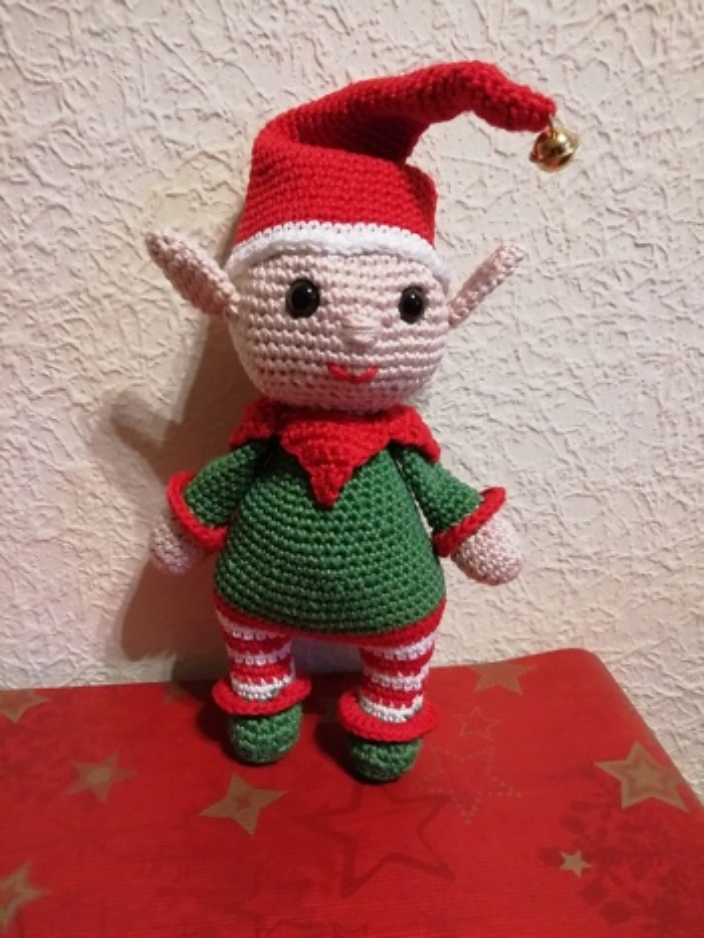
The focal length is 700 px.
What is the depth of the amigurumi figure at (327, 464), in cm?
27.2
